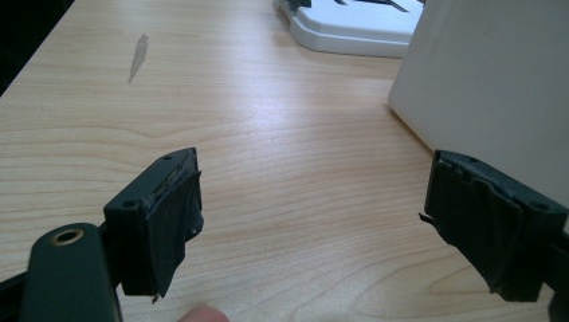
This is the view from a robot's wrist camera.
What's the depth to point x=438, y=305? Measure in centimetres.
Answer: 12.5 cm
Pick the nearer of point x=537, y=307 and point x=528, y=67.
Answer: Point x=537, y=307
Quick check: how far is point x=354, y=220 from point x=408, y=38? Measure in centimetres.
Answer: 28.4 cm
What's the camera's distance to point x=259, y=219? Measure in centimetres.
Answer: 14.3 cm
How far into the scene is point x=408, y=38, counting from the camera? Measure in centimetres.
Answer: 34.5 cm
